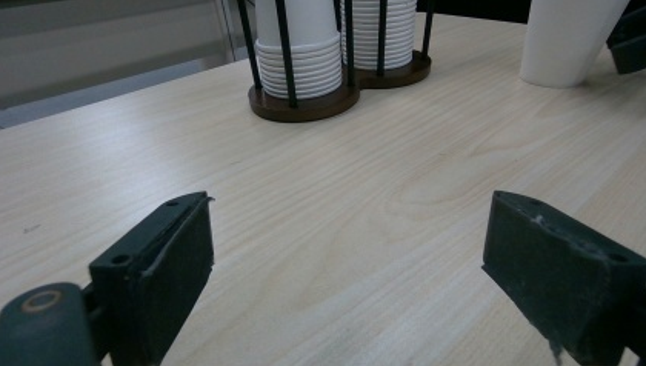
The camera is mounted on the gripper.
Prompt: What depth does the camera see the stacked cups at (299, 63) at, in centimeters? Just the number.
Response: 27.3

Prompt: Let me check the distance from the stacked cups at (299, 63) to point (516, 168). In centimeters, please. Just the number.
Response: 17.8

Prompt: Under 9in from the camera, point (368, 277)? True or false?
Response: true

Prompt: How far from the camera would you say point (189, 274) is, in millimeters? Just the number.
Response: 79

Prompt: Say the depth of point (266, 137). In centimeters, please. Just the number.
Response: 26.6

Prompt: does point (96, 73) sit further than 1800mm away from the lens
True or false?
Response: false

